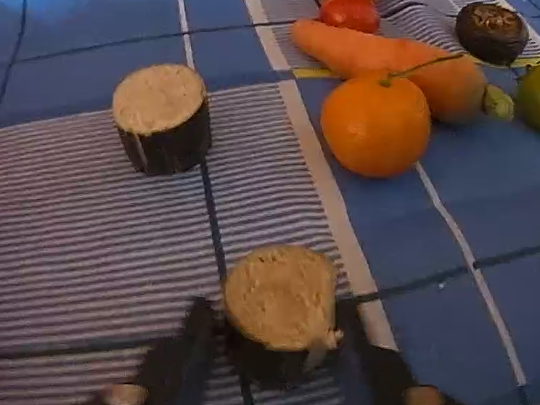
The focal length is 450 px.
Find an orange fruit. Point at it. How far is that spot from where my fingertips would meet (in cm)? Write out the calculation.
Where the fingertips would meet: at (270, 309), depth ≈ 13.1 cm
Orange fruit: at (374, 122), depth ≈ 14.4 cm
Forward = object depth - fingertip depth = 14.4 - 13.1 = 1.3 cm
Right of the fingertips ≈ 3.4 cm
Down from the fingertips ≈ -5.8 cm
Distance = √(forward² + right² + down²) = √(1.3² + 3.4² + (-5.8)²) = 6.8 cm
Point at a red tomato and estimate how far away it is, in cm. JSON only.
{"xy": [357, 14], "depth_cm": 20.1}
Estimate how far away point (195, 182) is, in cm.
15.7
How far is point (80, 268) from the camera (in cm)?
13.4
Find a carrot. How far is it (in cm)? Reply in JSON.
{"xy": [454, 86], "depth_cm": 16.4}
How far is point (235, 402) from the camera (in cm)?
11.1
